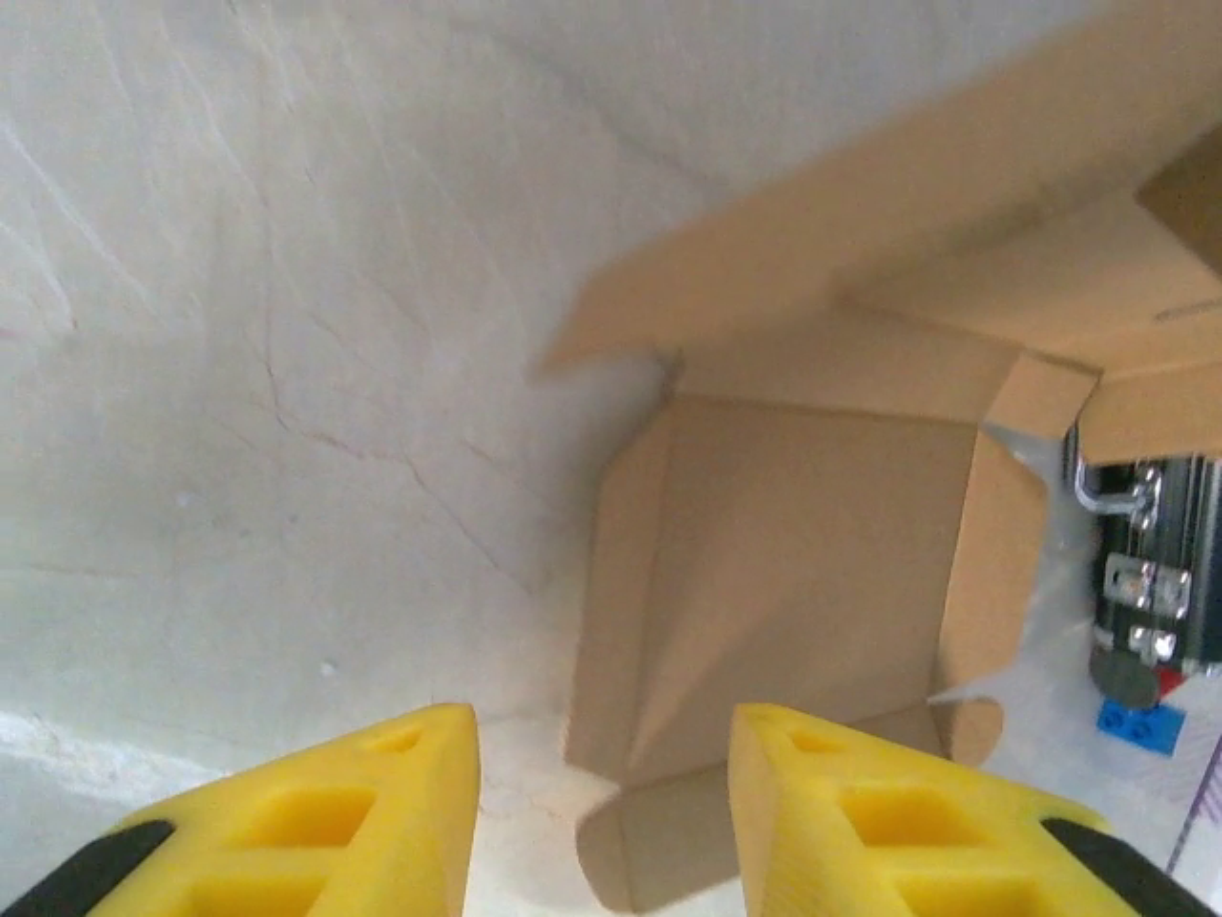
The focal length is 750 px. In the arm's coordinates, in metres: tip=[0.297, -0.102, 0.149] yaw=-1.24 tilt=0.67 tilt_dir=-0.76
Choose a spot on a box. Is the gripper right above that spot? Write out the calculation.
Box: at (802, 554)
Where the gripper would land: (321, 529)
Gap right in the picture: about 0.183 m
Gap up in the picture: about -0.036 m
Picture right, in the arm's axes = (cos(yaw), sin(yaw)) = (cos(-1.24), sin(-1.24)) = (0.325, -0.946)
Picture up, in the arm's axes = (-sin(yaw), cos(yaw)) = (0.946, 0.325)
Move = gap right * picture right + gap up * picture up = 0.183 * (0.325, -0.946) + (-0.036) * (0.946, 0.325) = (0.025, -0.185) m
Goal = tip + move = (0.297, -0.102) + (0.025, -0.185) = (0.322, -0.287) m
Length of the move = sqrt(0.025^2 + (-0.185)^2) = 0.187 m
Lined up (within 0.02 m)? 0.187 >= 0.02, so no
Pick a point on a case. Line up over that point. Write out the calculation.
Case: at (1165, 574)
Where the gripper would land: (321, 529)
Gap right in the picture: about 0.422 m
Gap up in the picture: about -0.078 m
Picture right, in the arm's axes = (cos(yaw), sin(yaw)) = (cos(-1.24), sin(-1.24)) = (0.325, -0.946)
Picture up, in the arm's axes = (-sin(yaw), cos(yaw)) = (0.946, 0.325)
Move = gap right * picture right + gap up * picture up = 0.422 * (0.325, -0.946) + (-0.078) * (0.946, 0.325) = (0.063, -0.425) m
Goal = tip + move = (0.297, -0.102) + (0.063, -0.425) = (0.360, -0.527) m
Length of the move = sqrt(0.063^2 + (-0.425)^2) = 0.430 m
Lined up before the move (within 0.02 m)? 0.430 >= 0.02, so no
